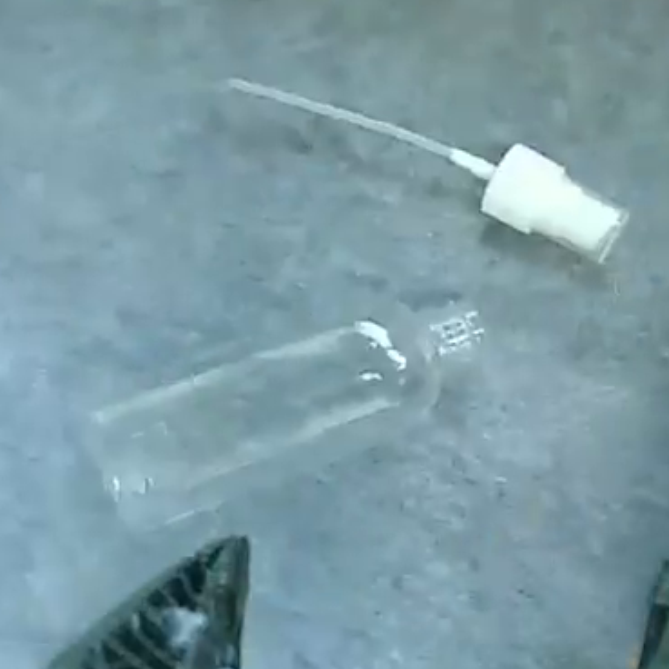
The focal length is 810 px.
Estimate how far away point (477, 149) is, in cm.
27.0
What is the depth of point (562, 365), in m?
0.240
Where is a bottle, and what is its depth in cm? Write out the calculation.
Position in the image: (258, 412)
Opposite edges: (102, 478), (479, 341)
Apparent span = sqrt((479 - 102)^2 + (478 - 341)^2) = 401 px
Physical span: about 12.4 cm
Distance = focal length * physical span / apparent span = 810 * 12.4 / 401 = 25.0 cm
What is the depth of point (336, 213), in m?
0.272
